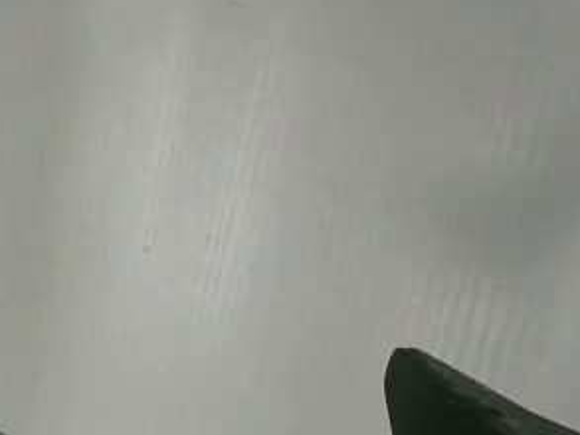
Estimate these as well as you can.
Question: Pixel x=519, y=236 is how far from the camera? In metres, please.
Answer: roughly 0.273 metres

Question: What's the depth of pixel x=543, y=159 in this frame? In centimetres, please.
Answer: roughly 26.8 centimetres

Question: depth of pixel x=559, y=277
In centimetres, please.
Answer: roughly 27.0 centimetres

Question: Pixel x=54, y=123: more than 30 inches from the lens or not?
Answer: no

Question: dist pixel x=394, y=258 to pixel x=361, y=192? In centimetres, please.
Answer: roughly 2.7 centimetres

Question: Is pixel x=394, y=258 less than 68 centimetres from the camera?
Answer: yes

